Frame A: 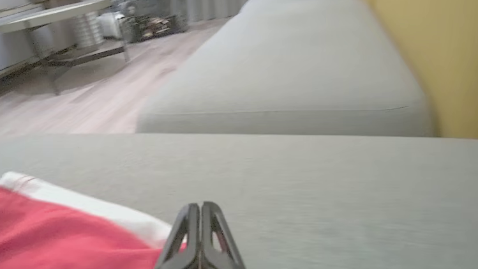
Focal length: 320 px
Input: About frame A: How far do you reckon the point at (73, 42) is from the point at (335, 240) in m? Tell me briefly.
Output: Looks like 3.746 metres.
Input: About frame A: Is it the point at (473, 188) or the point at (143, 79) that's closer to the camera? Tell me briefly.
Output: Closer: the point at (473, 188)
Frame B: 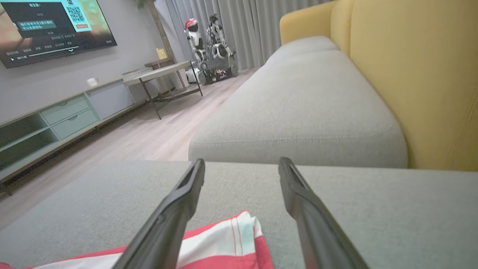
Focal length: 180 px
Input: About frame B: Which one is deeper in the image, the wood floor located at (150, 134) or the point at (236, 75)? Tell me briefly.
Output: The point at (236, 75).
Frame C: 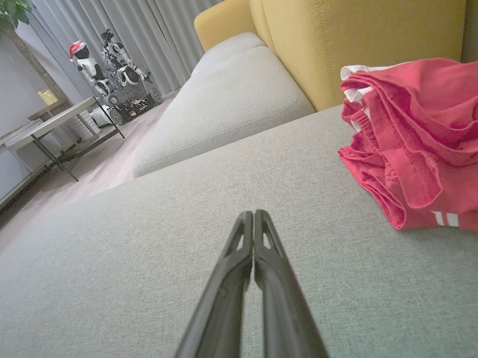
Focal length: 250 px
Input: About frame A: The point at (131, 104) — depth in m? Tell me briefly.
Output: Roughly 1.683 metres.
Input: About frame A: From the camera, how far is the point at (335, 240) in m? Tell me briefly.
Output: I'd say 0.235 metres.
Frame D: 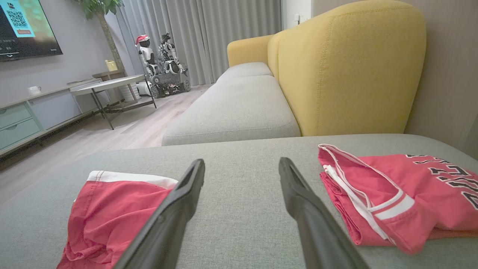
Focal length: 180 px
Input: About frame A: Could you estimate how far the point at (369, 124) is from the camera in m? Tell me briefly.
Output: 0.553 metres or so.
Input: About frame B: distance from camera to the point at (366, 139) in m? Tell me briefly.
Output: 0.376 metres, roughly.
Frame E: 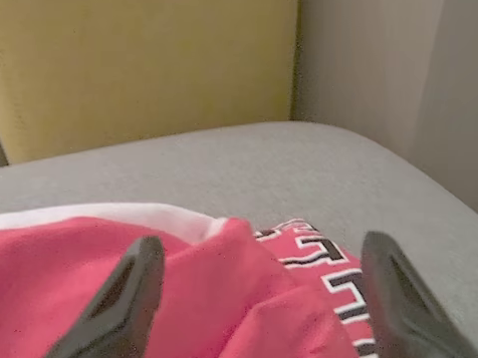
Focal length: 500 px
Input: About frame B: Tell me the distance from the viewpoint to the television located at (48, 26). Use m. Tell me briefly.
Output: Depth: 1.752 metres.
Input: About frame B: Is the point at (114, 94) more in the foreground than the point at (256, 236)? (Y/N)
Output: N.
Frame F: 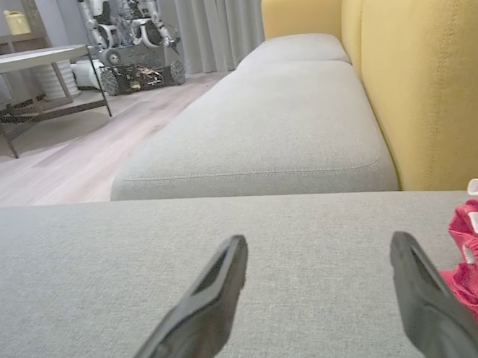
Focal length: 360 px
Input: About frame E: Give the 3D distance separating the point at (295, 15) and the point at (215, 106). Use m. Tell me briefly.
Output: About 0.117 metres.
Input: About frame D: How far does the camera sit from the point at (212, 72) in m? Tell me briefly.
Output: 3.691 metres.
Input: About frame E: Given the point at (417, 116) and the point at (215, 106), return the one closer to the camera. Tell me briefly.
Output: The point at (417, 116) is in front.
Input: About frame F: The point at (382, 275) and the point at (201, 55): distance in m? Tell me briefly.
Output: approx 3.834 metres
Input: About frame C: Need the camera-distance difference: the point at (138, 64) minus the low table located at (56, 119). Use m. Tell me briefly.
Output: by 1.647 metres
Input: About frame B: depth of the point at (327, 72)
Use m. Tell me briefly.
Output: 0.709 metres or so.
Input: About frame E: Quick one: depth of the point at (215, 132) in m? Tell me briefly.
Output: The camera is 0.407 metres from the point at (215, 132).
